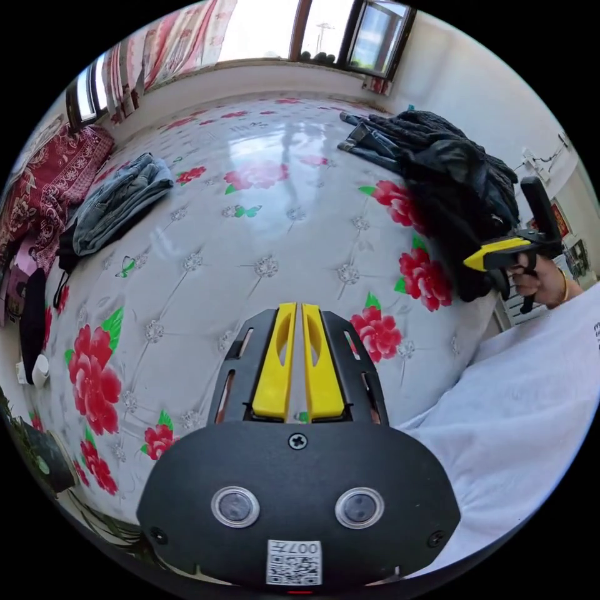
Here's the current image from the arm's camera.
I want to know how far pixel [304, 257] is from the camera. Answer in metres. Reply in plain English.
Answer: The distance from the camera to pixel [304, 257] is 0.269 meters.
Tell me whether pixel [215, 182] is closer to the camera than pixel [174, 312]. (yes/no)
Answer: No
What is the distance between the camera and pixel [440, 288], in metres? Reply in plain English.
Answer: Pixel [440, 288] appears at a camera distance of 0.282 meters.
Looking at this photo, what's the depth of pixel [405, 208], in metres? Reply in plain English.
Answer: From the lens, pixel [405, 208] is about 0.352 meters away.
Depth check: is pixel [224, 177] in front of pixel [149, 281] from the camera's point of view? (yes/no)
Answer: No
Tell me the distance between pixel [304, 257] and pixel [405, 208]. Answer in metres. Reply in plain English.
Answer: Taking depth into account, pixel [304, 257] and pixel [405, 208] are 0.313 meters apart.
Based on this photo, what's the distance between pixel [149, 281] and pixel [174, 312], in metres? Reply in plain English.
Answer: The Euclidean distance from pixel [149, 281] to pixel [174, 312] measures 0.086 meters.
